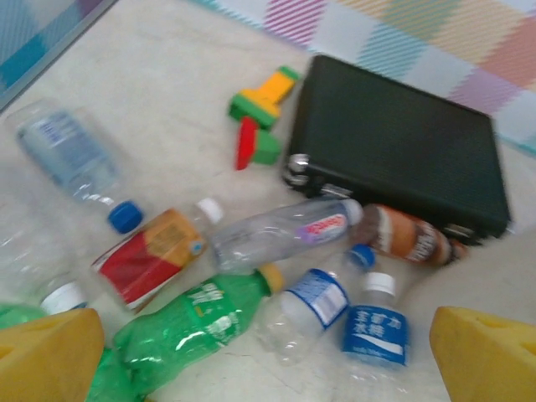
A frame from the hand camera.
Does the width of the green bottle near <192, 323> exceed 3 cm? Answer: yes
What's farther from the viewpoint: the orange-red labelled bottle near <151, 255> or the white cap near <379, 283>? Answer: the white cap
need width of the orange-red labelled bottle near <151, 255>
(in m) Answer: 0.054 m
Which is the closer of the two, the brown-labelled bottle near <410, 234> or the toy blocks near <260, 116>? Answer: the brown-labelled bottle
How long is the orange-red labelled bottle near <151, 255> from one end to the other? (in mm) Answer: 127 mm
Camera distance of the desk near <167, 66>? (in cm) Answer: 47.2 cm
